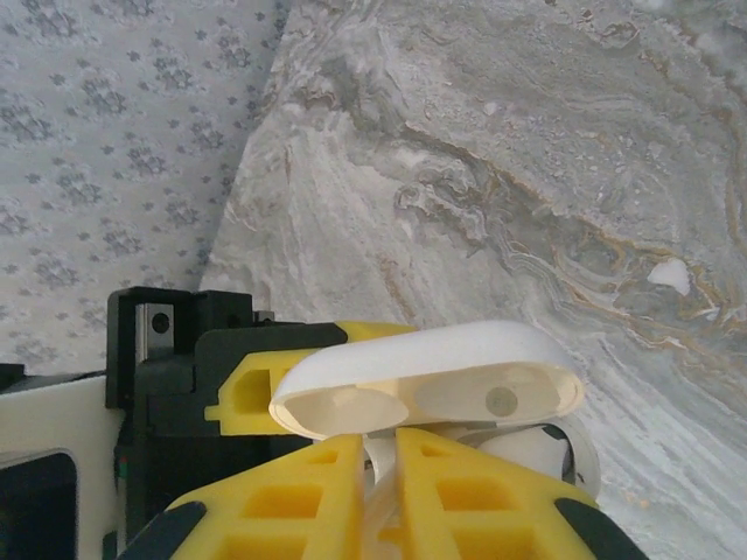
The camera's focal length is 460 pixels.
For the next grasp on the small white fleck, shift left or shift right?

right

What's the offset between my fingertips and the lid, per axis of my own frame?

0.009 metres right, 0.024 metres up and 0.004 metres back

From the tips of the fingers, how far forward along the approach axis is the small white fleck?

0.159 metres

